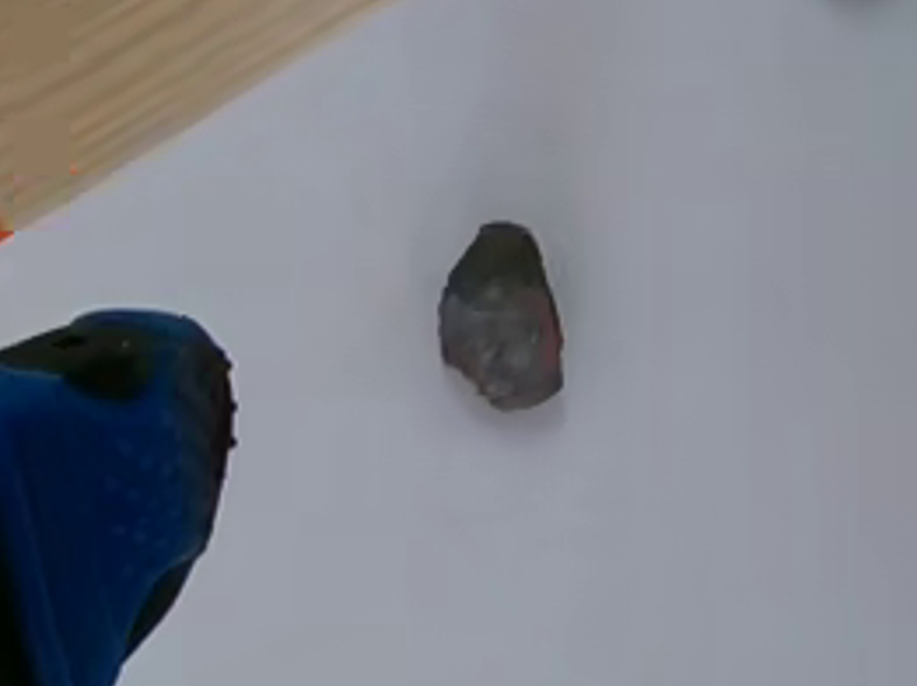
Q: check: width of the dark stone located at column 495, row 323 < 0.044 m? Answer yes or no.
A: yes
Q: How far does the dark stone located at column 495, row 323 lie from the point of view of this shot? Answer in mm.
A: about 212 mm
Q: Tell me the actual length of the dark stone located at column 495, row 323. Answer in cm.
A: about 2.9 cm
